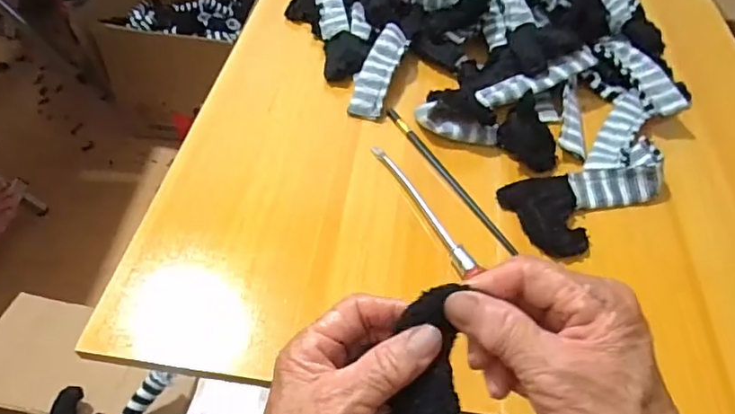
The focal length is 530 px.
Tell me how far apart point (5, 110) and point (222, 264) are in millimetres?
1228

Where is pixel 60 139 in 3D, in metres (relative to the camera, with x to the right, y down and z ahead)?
(-0.726, -0.159, 1.239)

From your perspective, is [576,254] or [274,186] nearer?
[576,254]

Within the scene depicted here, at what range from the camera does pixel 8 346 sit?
0.663 m

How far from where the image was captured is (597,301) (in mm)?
236

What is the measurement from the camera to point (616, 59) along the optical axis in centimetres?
56.4

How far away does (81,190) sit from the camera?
44.68 inches

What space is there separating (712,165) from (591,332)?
1.246 ft

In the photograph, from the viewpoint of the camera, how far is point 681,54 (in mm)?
645

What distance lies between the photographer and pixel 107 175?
116.3 centimetres

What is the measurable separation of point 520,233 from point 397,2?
0.317 metres

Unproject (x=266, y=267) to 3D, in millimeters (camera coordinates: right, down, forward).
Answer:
(-81, 48, 418)

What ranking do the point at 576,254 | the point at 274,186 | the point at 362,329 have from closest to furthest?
1. the point at 362,329
2. the point at 576,254
3. the point at 274,186

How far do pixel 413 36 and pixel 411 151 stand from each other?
6.80 inches

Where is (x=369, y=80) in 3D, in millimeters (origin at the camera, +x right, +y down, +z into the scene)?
(2, -130, 541)

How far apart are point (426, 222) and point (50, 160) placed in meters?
1.067

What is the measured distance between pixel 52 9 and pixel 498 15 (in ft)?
4.288

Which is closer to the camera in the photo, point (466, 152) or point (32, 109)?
point (466, 152)

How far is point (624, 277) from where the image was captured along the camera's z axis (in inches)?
16.75

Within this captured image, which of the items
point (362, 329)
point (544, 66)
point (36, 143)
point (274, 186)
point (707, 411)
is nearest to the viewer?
point (362, 329)

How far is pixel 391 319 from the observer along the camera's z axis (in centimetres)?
27.6

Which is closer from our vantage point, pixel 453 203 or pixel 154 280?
pixel 154 280

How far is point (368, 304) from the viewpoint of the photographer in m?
0.278
